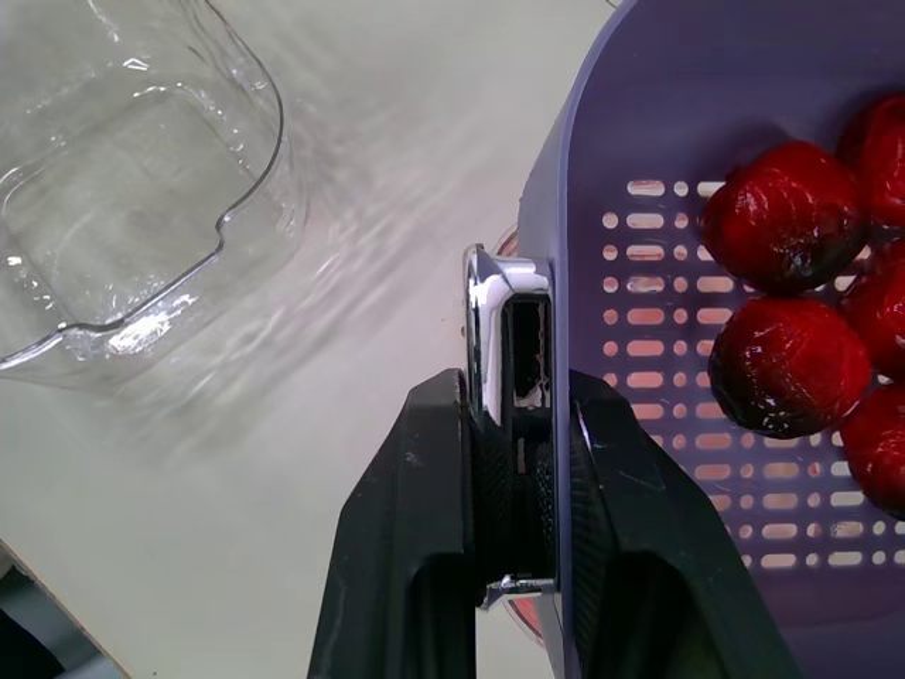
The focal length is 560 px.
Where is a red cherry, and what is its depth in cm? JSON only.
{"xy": [784, 225], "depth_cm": 11.5}
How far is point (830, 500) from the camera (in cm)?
14.0
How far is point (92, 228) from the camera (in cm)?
25.8
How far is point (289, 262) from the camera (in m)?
0.260
